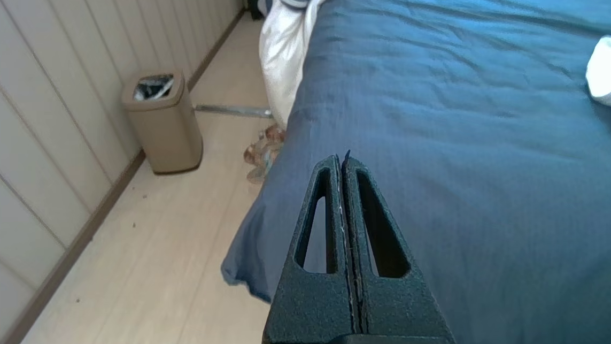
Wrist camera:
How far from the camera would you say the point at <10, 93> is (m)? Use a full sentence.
The distance from the camera to the point at <10, 93> is 0.743 m.
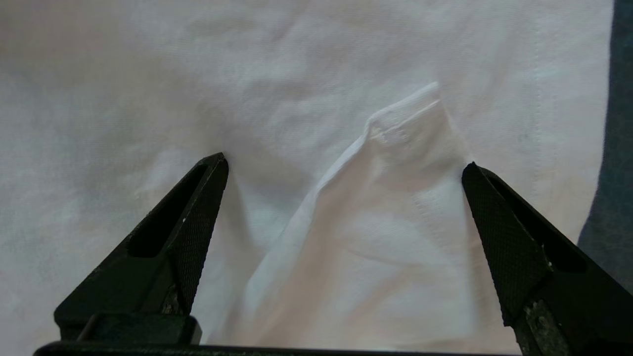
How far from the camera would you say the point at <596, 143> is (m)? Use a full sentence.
The distance from the camera to the point at <596, 143> is 0.128 m.
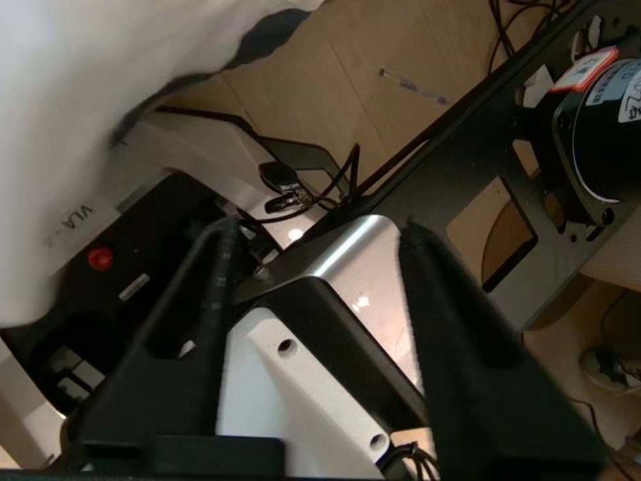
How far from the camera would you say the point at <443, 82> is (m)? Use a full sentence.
The distance from the camera to the point at <443, 82> is 1.024 m.
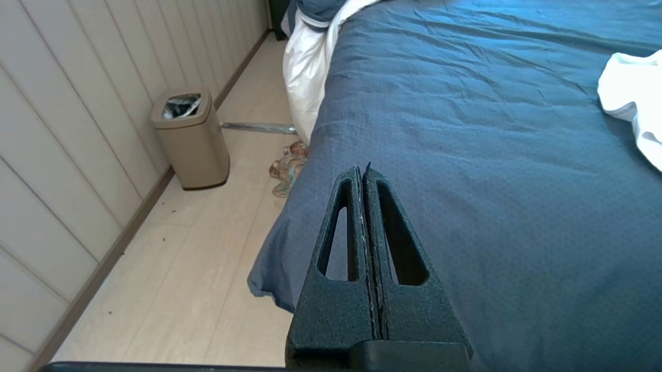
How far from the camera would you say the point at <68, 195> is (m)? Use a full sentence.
The distance from the camera to the point at <68, 195> is 0.808 m.
